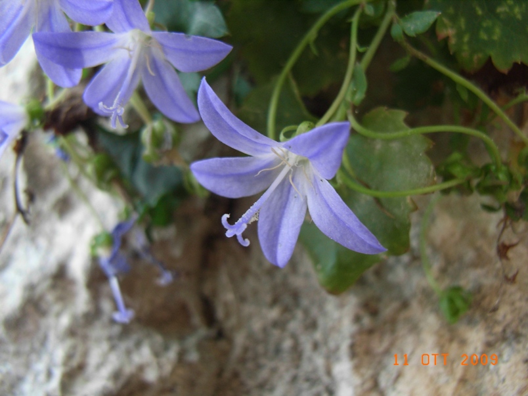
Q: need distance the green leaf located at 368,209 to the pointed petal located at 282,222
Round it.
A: 2 centimeters
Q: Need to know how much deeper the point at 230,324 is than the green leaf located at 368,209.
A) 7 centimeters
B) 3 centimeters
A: B
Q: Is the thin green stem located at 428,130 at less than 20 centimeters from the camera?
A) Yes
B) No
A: A
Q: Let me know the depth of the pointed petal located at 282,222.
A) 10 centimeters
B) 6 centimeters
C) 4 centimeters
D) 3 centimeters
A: A
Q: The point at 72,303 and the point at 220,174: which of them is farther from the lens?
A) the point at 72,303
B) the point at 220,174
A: A
